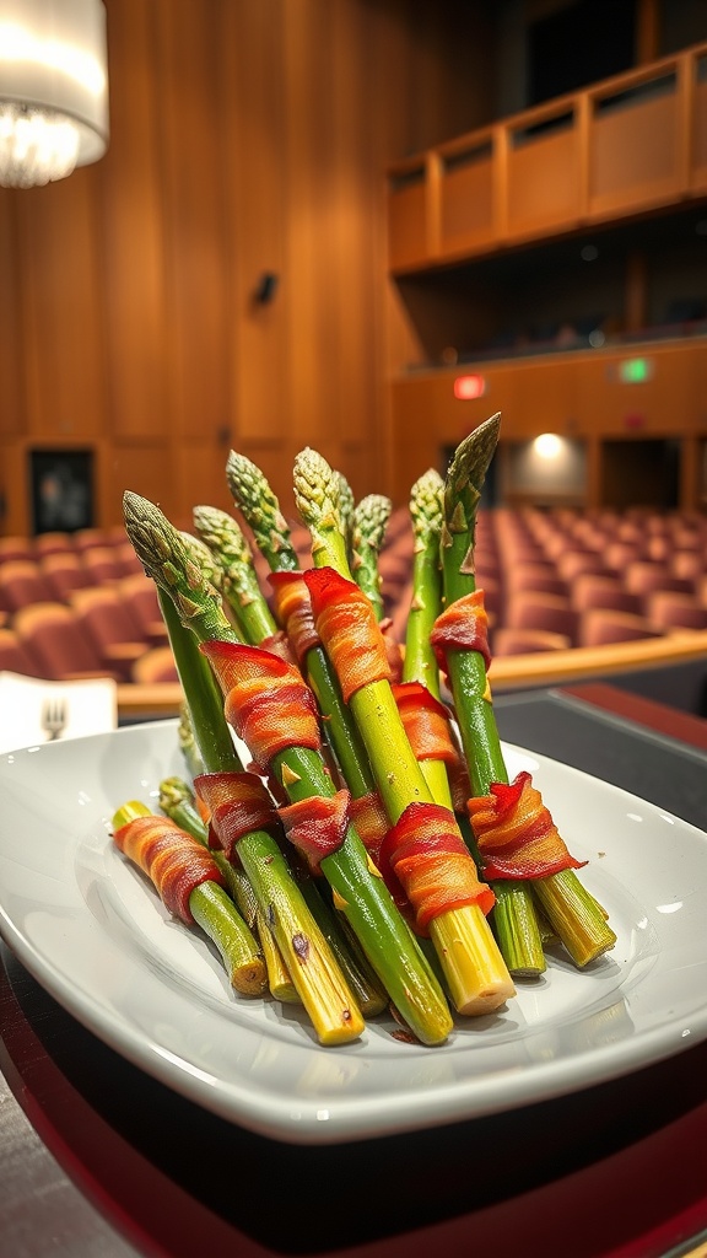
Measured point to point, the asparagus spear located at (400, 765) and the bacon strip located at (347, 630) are 1.8 in apart.
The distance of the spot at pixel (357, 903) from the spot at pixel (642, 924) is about 3.9 in.
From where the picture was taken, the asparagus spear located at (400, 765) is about 17.8 in away.
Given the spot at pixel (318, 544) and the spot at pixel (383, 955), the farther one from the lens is the spot at pixel (318, 544).
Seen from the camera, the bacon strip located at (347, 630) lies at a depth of 18.3 in.
